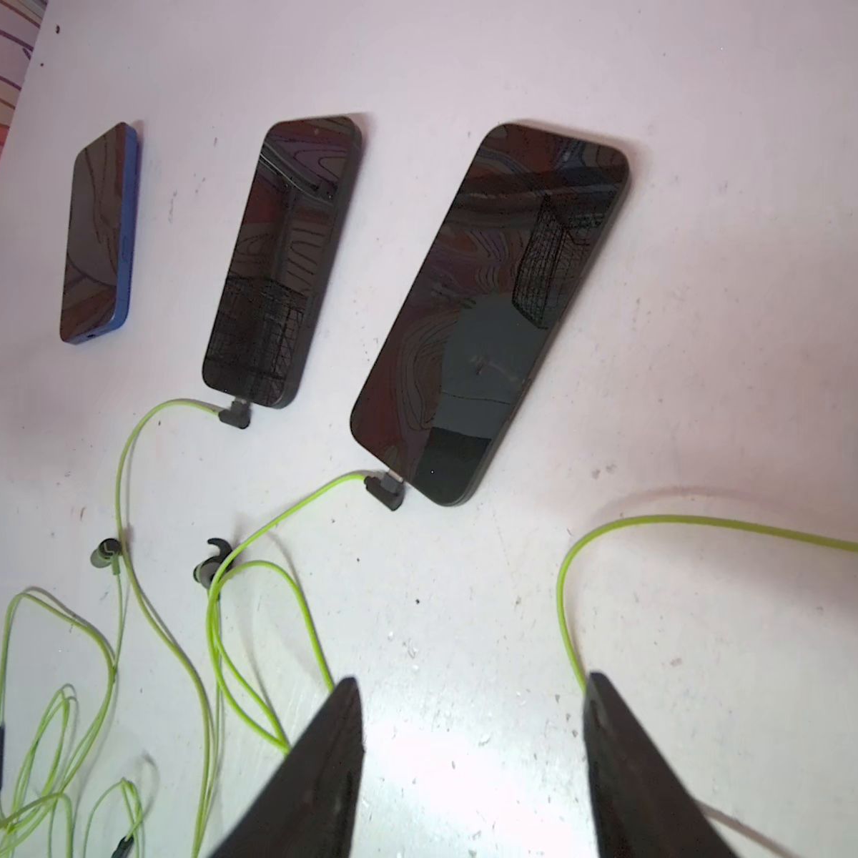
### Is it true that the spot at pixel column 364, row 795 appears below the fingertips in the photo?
Yes.

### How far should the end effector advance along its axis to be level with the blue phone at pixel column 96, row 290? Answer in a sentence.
Depth-wise, along the approach, the blue phone lies in front of the fingers by 28.3 centimeters.

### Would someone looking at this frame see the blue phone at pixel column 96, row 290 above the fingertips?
Yes.

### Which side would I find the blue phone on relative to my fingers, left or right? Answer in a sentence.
With the gripper as reference, the blue phone sits to the left.

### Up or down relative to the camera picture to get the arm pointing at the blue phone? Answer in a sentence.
To line up on the blue phone, the camera view shows the gripper should go up.

